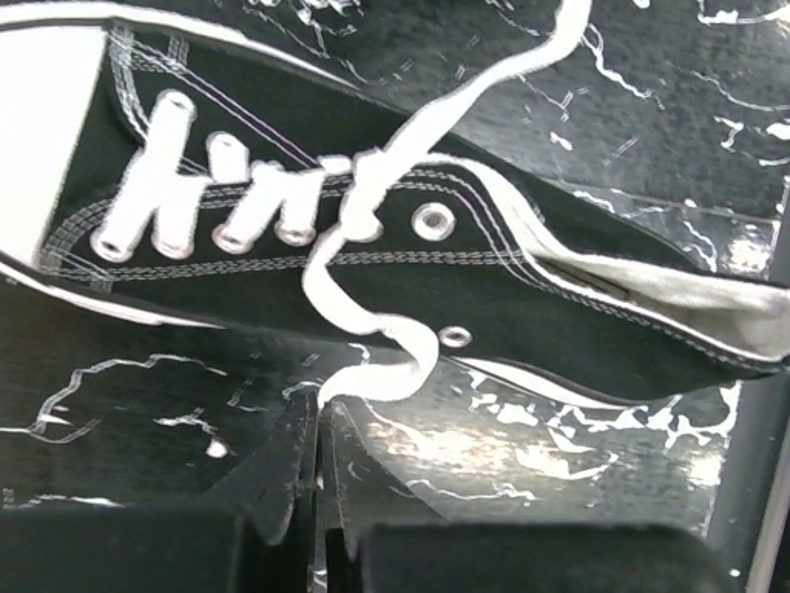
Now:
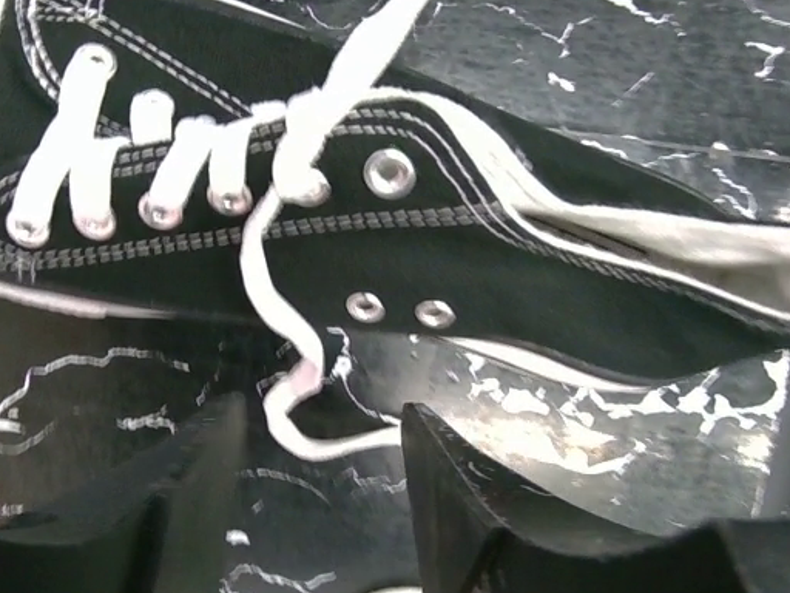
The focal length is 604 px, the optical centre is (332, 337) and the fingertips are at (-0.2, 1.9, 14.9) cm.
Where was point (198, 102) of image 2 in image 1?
[265, 147]
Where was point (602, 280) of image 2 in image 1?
[596, 316]
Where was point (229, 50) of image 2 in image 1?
[289, 102]
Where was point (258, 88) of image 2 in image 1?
[314, 137]
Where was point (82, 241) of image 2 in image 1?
[159, 260]
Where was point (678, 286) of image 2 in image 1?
[658, 324]
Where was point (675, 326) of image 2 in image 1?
[651, 357]
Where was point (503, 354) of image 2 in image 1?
[506, 373]
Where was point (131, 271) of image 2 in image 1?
[196, 286]
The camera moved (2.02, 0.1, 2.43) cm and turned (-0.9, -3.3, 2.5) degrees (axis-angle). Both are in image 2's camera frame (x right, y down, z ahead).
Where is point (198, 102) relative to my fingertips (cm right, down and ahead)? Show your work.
Match in image 1: (265, 147)
Lens distortion: small
With the camera's turn undone = (265, 147) rotated by (0.9, 3.3, -2.5) degrees = (291, 140)
Parallax in x = 291 - 198 = 93 px
Pixels from centre = 291 - 332 = -41 px
Depth = (focal length * move right - pixels from centre * move ahead) / parallax = (604 * 2.02 - (-41) * 2.43) / 93 = (1220.08 - (-99.63)) / 93 = 1319.71 / 93 = 14.2 cm
Right of the camera = (x - centre x) * depth / focal length = (198 - 332) * 14.2 / 604 = -3.2 cm
Down from the camera = (y - centre y) * depth / focal length = (102 - 337) * 14.2 / 604 = -5.5 cm
Offset = (right, down, depth) - fingertips = (-3.2, -5.5, 14.2) - (-0.2, 1.9, 14.9) = (-3.0, -7.4, -0.7) cm
Between the fingers? no
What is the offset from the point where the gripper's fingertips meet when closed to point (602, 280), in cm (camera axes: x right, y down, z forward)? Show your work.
Match in image 1: (596, 316)
Lens distortion: small
With the camera's turn undone = (596, 316) rotated by (0.9, 3.3, -2.5) degrees = (637, 293)
Parallax in x = 637 - 602 = 35 px
Pixels from centre = 637 - 332 = 305 px
Depth = (focal length * move right - pixels from centre * move ahead) / parallax = (604 * 2.02 - 305 * 2.43) / 35 = (1220.08 - 741.15) / 35 = 478.93 / 35 = 13.7 cm
Right of the camera = (x - centre x) * depth / focal length = (602 - 332) * 13.7 / 604 = 6.1 cm
Down from the camera = (y - centre y) * depth / focal length = (280 - 337) * 13.7 / 604 = -1.3 cm
Offset = (right, down, depth) - fingertips = (6.1, -1.3, 13.7) - (-0.2, 1.9, 14.9) = (6.3, -3.2, -1.2) cm
Between the fingers? no
